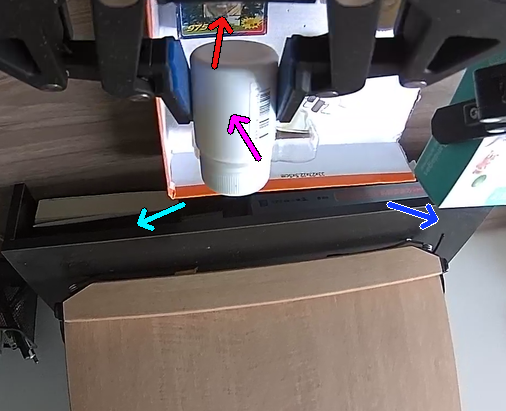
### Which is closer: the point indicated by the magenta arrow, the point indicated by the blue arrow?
the point indicated by the magenta arrow

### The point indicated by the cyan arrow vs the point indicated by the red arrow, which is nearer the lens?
the point indicated by the red arrow

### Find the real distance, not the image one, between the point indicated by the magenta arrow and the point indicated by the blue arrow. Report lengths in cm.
31.9 cm

